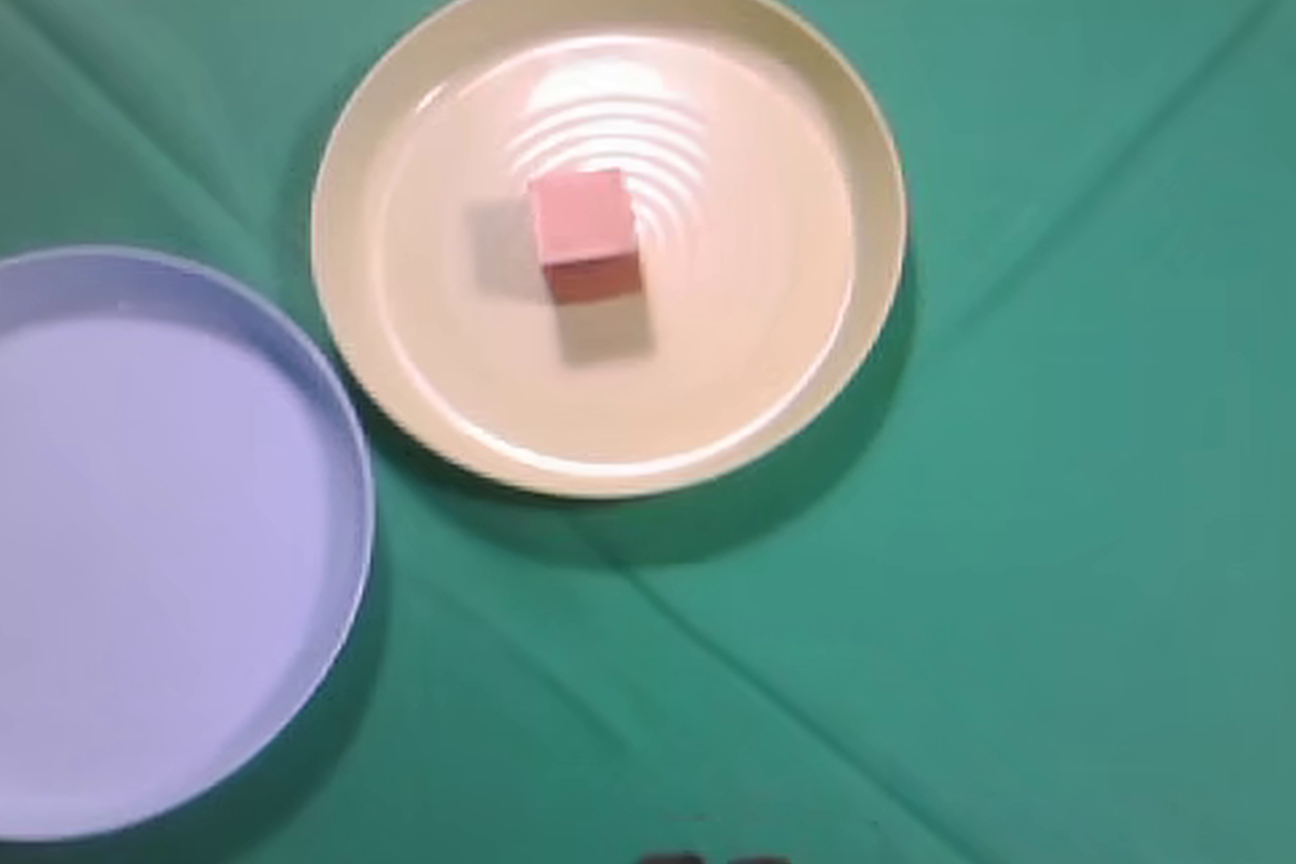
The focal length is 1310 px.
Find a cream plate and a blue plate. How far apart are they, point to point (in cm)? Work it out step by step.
Cream plate: at (800, 315), depth ≈ 42.0 cm
Blue plate: at (92, 537), depth ≈ 41.0 cm
Offset across the image ≈ 23.1 cm
Depth offset = 42.0 − 41.0 = 1.0 cm
Straight-line distance = √(offset across the image² + depth offset²) = √(23.1² + 1.0²) = 23.1 cm
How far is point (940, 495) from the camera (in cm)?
41.1
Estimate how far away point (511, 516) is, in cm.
41.5
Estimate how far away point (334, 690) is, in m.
0.40
